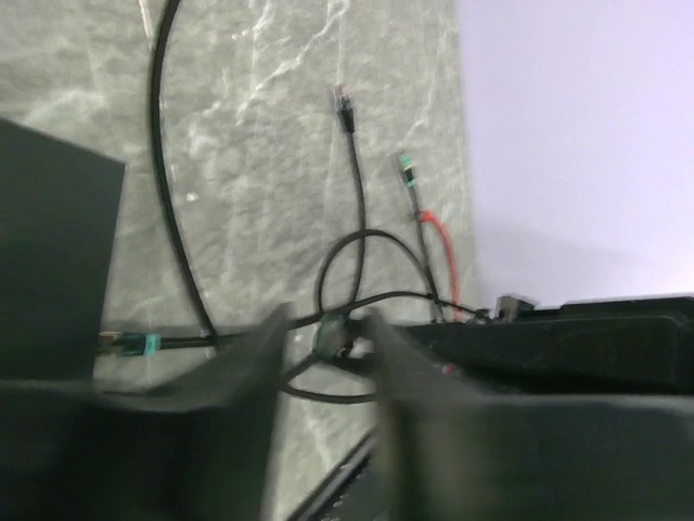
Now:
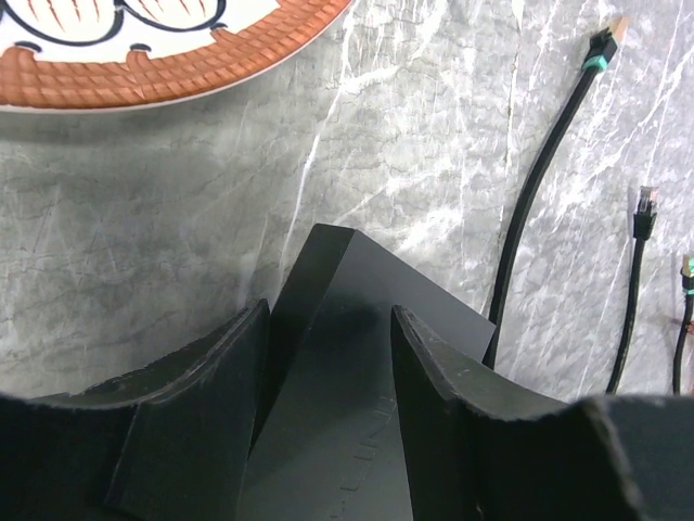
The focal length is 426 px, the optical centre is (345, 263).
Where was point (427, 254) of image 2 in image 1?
[66, 133]
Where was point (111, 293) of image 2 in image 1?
out of view
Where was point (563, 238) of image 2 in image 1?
[252, 131]
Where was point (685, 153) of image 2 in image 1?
[376, 69]
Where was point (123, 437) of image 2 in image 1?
on the gripper
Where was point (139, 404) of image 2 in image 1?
on the gripper
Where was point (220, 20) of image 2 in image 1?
out of view
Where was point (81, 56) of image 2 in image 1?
out of view
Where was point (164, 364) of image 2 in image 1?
on the gripper
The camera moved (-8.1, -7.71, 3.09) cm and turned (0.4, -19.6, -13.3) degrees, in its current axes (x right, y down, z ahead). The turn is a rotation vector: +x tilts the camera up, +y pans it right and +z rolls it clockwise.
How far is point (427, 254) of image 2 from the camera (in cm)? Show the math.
Match in image 1: (66, 133)
Lens distortion: small
Without the rotation = (66, 133) rotated by (-0.4, 19.6, 13.3) degrees = (271, 116)
Disparity in x = 271 - 427 = -156 px
Pixels from centre = 271 - 345 = -74 px
Depth = (focal length * move right - pixels from centre * move ahead) / disparity = (426 * (-8.1) - (-74) * 3.09) / (-156) = (-3450.6 - (-228.66)) / (-156) = -3221.94 / (-156) = 20.7 cm
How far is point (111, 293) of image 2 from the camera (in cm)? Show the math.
Match in image 1: out of view, so can't triangulate
Depth ≈ 12.3 cm
